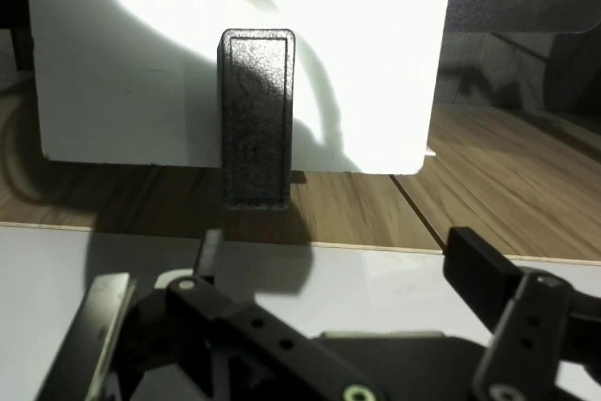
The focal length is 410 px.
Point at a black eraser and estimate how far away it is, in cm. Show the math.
Pixel: (257, 119)
Opposite edges: (256, 29), (256, 209)
Apparent span = 209 - 29 = 180 px
True span: about 12.0 cm
Distance from the camera = focal length * true span / apparent span = 410 * 12.0 / 180 = 27.3 cm
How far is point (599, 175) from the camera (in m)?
0.812
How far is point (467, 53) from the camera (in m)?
1.199
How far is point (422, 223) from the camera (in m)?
0.600
